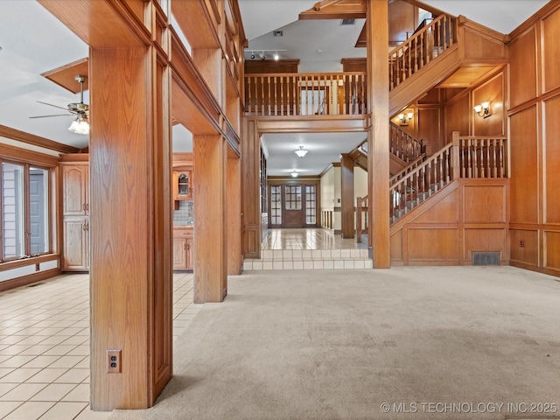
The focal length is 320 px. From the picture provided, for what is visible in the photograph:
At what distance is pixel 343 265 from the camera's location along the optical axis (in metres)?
6.22

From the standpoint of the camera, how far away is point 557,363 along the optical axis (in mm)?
2289

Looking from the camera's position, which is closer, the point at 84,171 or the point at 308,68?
the point at 84,171

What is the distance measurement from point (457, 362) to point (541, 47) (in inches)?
236

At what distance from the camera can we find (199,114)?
295cm

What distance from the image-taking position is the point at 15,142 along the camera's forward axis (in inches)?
198

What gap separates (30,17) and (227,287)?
357 cm

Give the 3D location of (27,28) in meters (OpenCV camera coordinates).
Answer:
(-2.48, -1.79, 3.14)

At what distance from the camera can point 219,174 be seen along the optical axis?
3.84 meters

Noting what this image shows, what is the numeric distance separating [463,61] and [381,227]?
373cm

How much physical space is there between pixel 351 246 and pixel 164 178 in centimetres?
575

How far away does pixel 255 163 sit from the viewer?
6.44 metres

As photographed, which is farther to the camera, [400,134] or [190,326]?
[400,134]

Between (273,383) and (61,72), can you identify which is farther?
(61,72)

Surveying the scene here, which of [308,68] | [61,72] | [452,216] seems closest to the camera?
[61,72]

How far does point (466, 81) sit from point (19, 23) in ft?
26.8

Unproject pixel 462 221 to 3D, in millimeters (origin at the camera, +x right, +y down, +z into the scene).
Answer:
(3584, 232, 6281)

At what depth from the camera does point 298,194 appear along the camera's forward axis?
49.7 ft

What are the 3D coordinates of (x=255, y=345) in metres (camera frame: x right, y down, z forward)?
(-0.20, 1.13, 2.67)

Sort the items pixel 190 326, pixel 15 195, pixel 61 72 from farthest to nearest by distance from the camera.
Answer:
pixel 15 195, pixel 61 72, pixel 190 326

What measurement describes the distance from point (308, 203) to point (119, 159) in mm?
13526

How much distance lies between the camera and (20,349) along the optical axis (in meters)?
2.70

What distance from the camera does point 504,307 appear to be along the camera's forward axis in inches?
142
